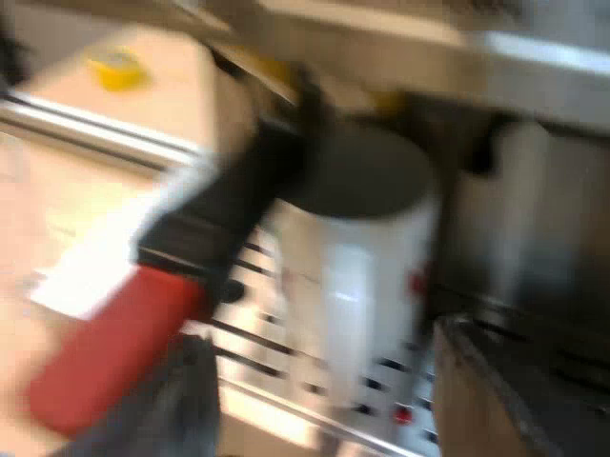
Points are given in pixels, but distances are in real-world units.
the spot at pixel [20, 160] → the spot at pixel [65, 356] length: 46 cm
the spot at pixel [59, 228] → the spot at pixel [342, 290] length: 31 cm
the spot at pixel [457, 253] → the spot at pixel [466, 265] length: 1 cm
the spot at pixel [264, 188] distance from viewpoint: 20 cm
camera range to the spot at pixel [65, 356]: 14 cm
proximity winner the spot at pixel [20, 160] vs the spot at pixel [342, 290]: The spot at pixel [342, 290]
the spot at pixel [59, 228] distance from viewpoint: 47 cm
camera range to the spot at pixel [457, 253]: 32 cm
